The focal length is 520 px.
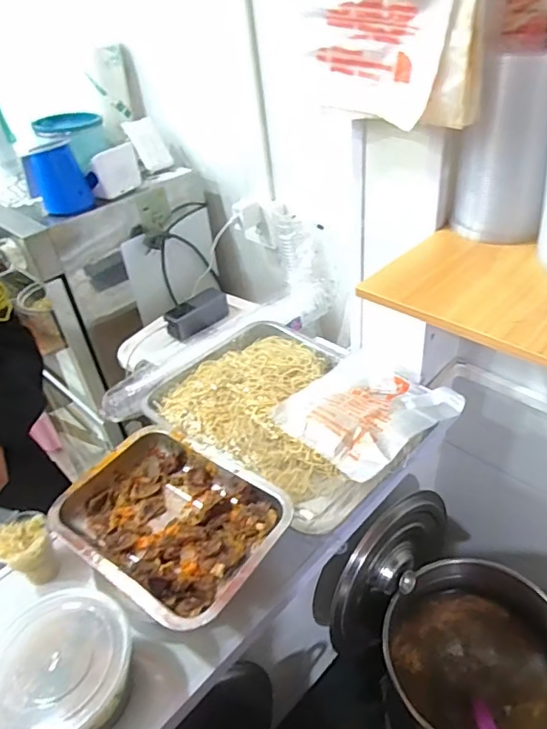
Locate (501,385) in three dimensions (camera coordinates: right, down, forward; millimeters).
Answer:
(384, 36, 861)

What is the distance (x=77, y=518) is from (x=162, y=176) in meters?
0.792

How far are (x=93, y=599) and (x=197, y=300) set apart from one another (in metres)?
0.649

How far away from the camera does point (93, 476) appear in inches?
25.79

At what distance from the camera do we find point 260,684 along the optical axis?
757mm

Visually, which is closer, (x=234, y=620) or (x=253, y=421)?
(x=234, y=620)

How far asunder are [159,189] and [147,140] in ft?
0.329

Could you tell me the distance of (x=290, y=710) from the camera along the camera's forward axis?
1.026 m

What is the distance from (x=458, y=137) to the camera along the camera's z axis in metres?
0.598

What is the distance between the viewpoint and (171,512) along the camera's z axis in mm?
638

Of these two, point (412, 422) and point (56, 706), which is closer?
point (56, 706)

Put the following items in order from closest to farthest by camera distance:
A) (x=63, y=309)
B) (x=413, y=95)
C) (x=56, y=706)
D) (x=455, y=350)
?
(x=56, y=706) < (x=413, y=95) < (x=455, y=350) < (x=63, y=309)

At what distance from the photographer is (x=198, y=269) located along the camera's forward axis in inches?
46.52

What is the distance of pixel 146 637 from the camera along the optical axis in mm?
572

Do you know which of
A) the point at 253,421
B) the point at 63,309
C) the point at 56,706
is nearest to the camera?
the point at 56,706

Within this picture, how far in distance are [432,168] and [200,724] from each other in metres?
0.759

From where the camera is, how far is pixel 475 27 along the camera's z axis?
49.5 cm

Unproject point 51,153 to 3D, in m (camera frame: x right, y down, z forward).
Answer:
(-0.396, -0.376, 0.962)

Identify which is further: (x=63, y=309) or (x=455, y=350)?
(x=63, y=309)

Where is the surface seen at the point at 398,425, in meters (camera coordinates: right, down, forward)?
(0.167, 0.082, 0.686)

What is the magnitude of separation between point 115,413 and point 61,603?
1.213 feet

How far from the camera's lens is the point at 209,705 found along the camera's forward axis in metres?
0.671

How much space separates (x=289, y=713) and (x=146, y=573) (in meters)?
0.682
